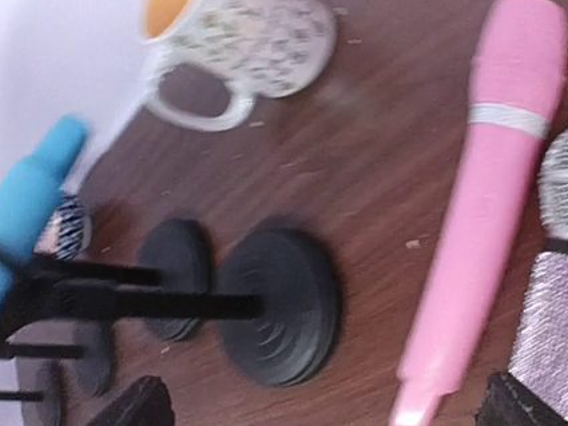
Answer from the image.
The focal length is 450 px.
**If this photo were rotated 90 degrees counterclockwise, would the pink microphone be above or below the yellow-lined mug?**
above

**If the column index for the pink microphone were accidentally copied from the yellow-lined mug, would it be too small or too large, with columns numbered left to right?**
too small

